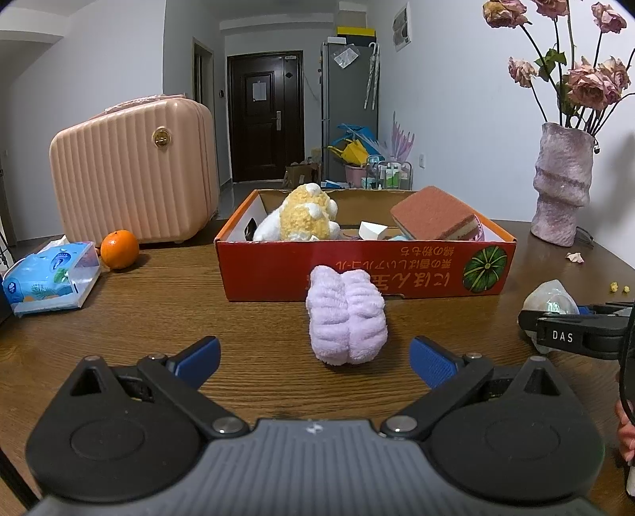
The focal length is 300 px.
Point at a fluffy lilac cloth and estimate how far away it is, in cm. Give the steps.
Location: (345, 305)
Edges: (310, 317), (383, 310)
Apparent size = √((383 − 310)² + (317 − 310)²) = 73 px
True size ≈ 5.5 cm
Distance = focal length × true size / apparent size = 300 × 5.5 / 73 = 22.6 cm
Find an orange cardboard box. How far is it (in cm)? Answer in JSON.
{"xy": [258, 271], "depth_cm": 29.7}
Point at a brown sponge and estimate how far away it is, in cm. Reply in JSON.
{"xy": [431, 214], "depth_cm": 32.5}
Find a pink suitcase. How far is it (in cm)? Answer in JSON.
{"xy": [137, 169], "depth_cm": 38.5}
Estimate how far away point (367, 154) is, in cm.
248.0
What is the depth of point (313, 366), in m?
0.234
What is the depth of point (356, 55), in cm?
240.5
